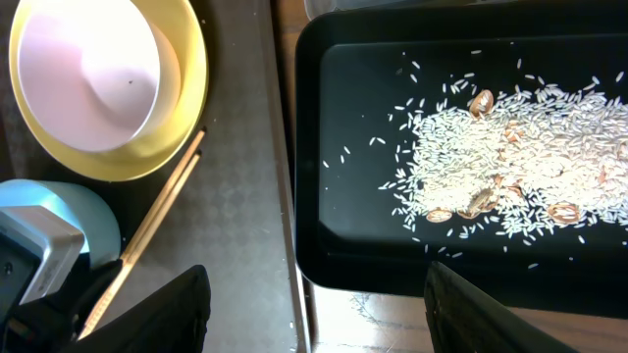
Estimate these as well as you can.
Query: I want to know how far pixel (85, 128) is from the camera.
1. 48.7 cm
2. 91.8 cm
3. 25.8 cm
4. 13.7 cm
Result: 3.
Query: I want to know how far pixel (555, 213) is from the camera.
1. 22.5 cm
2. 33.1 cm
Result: 1.
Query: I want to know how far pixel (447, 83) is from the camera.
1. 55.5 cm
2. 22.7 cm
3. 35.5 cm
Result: 2.
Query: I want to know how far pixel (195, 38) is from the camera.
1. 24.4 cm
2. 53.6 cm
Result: 1.
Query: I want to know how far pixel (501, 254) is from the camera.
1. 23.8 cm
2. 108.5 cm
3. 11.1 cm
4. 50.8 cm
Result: 1.
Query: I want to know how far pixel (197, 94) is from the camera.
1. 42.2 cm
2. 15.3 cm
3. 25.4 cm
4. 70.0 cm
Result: 3.
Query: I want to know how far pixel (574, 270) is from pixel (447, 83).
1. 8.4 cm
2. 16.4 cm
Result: 2.
